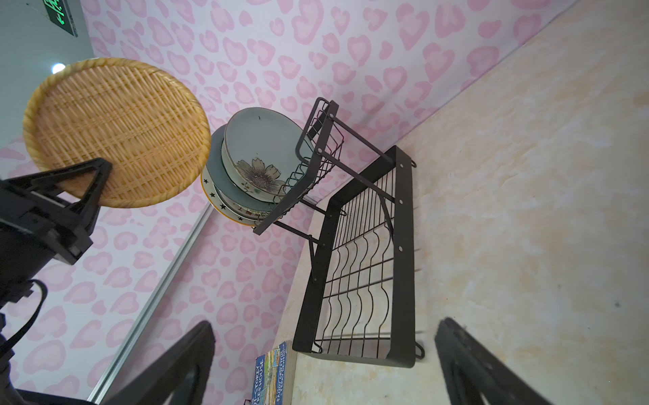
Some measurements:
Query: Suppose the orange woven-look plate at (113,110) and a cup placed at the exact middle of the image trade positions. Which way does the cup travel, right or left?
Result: Left.
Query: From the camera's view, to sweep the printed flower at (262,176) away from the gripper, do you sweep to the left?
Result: Yes.
